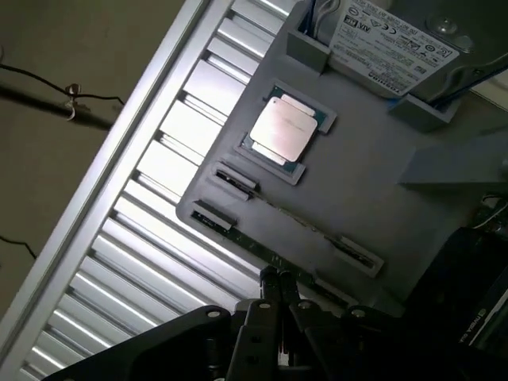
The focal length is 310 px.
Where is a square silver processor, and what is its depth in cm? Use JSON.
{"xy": [282, 128], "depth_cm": 23.7}
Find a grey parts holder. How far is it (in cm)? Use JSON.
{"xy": [297, 225], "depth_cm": 25.1}
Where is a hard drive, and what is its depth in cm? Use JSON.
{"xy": [431, 49], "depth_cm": 15.7}
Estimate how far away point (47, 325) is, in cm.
28.0
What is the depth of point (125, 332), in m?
0.273
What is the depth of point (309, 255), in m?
0.251
